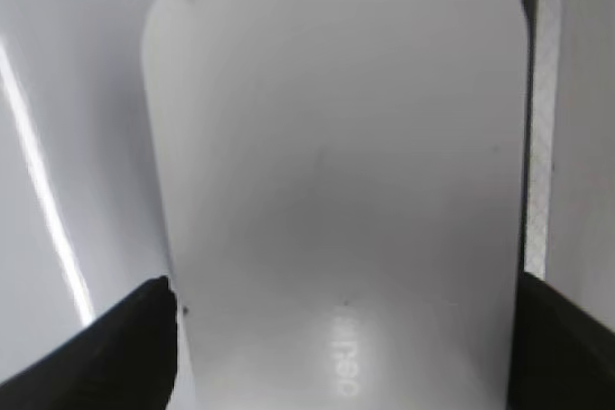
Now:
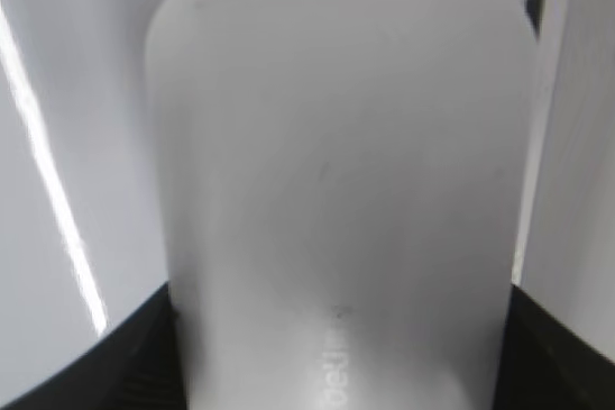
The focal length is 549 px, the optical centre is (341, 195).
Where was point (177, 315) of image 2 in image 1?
on the gripper
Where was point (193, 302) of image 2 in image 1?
moved
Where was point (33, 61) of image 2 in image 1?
out of view
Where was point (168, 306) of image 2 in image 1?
on the gripper
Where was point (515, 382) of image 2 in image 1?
on the gripper
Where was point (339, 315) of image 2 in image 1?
moved
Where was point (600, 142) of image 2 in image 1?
out of view
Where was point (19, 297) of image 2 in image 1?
out of view
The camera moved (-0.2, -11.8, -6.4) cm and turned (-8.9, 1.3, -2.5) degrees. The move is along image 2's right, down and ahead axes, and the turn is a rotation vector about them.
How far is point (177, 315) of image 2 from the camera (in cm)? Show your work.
Match in image 1: it moves with the camera, so can't triangulate
Depth by eye ≈ 10.0 cm
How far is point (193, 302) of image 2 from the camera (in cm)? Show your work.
Match in image 1: it moved, so can't triangulate
Depth by eye ≈ 9.9 cm
